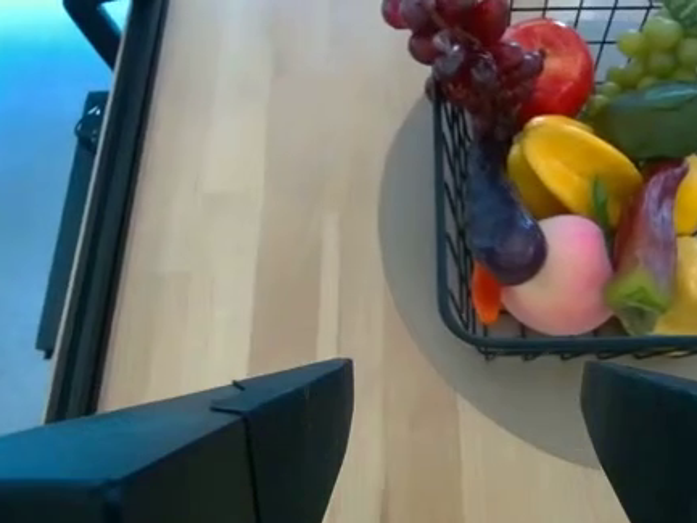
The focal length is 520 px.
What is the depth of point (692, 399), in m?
0.079
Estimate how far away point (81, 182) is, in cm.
84.6
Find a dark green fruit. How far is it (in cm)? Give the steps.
Pixel: (654, 119)
Opposite edges: (650, 86), (654, 159)
Size in pixels = √((654 - 650)² + (159 - 86)²) = 73 px
True size ≈ 4.4 cm
Distance = focal length · true size / size in pixels = 520 · 4.4 / 73 = 31.3 cm
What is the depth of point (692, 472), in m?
0.079
